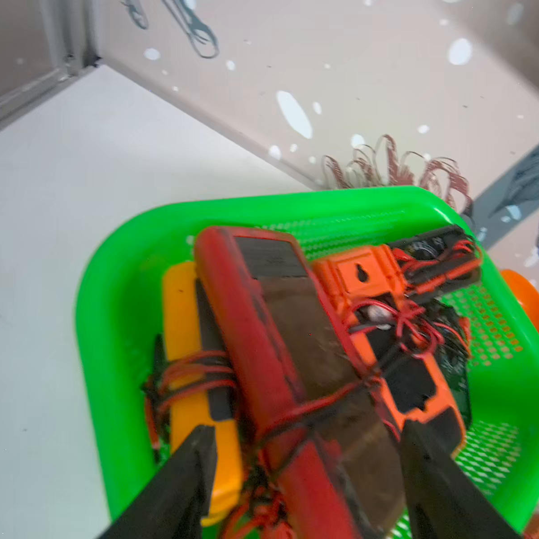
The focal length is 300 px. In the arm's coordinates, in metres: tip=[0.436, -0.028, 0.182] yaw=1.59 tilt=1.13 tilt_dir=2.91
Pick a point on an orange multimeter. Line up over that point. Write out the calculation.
Orange multimeter: pixel (361, 276)
Spot straight below the gripper: (240, 452)
Error right in the image ≈ 0.090 m
Error up in the image ≈ 0.124 m
Image right, in the arm's axes = (cos(yaw), sin(yaw)) = (cos(1.59), sin(1.59)) = (-0.019, 1.000)
Image up, in the arm's axes = (-sin(yaw), cos(yaw)) = (-1.000, -0.019)
Move = error right · image right + error up · image up = 0.090 · (-0.019, 1.000) + 0.124 · (-1.000, -0.019) = (-0.126, 0.088) m
New position = tip + move = (0.436, -0.028) + (-0.126, 0.088) = (0.310, 0.060) m
Distance to move = √((-0.126)² + 0.088²) = 0.154 m
Already lined up (within 0.02 m)? 0.154 ≥ 0.02, so no
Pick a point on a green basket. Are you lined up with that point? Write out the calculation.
Green basket: pixel (510, 457)
Spot straight below the gripper: (240, 452)
Error right in the image ≈ 0.234 m
Error up in the image ≈ 0.005 m
Image right, in the arm's axes = (cos(yaw), sin(yaw)) = (cos(1.59), sin(1.59)) = (-0.019, 1.000)
Image up, in the arm's axes = (-sin(yaw), cos(yaw)) = (-1.000, -0.019)
Move = error right · image right + error up · image up = 0.234 · (-0.019, 1.000) + 0.005 · (-1.000, -0.019) = (-0.009, 0.234) m
New position = tip + move = (0.436, -0.028) + (-0.009, 0.234) = (0.427, 0.206) m
Distance to move = √((-0.009)² + 0.234²) = 0.234 m
Lined up (within 0.02 m)? 0.234 ≥ 0.02, so no
